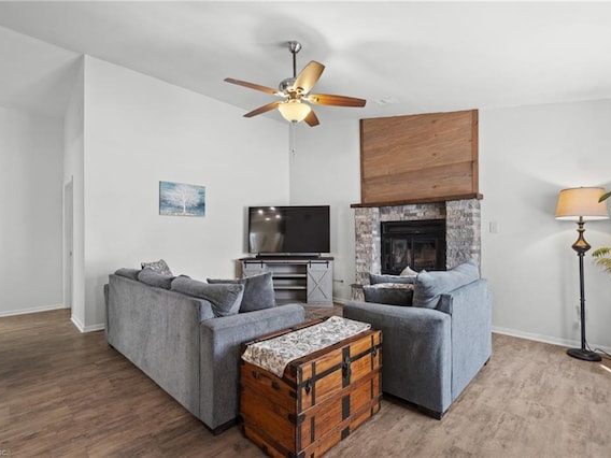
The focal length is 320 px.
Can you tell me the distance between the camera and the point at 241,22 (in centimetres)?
277

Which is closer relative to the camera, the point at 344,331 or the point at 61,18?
the point at 344,331

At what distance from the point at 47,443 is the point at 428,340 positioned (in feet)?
7.44

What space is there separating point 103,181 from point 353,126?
3571 mm

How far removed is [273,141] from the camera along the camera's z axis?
5.75m

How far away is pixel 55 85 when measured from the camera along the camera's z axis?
4252mm

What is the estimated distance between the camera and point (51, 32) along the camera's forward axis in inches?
125

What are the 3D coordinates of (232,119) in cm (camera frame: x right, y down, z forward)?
(-115, -174, 515)

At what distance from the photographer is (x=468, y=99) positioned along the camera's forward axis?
12.6 ft

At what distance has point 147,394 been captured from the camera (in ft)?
7.77

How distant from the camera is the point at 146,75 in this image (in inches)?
163

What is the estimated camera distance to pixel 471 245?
3.98 m

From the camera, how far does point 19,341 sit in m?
3.57

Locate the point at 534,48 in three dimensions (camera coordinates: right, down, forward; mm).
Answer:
(1992, -1568, 2740)

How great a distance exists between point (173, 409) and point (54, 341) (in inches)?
90.4

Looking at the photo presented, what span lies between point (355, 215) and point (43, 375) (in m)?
4.03

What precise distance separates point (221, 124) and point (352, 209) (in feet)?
8.00

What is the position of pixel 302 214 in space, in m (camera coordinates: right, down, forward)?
(-0.04, -0.24, 5.30)

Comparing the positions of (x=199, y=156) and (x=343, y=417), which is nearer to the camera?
(x=343, y=417)

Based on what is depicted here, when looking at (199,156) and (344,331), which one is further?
(199,156)

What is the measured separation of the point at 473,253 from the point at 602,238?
4.03 feet

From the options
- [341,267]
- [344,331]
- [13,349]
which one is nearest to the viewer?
[344,331]

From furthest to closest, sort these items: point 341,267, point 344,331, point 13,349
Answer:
point 341,267 → point 13,349 → point 344,331
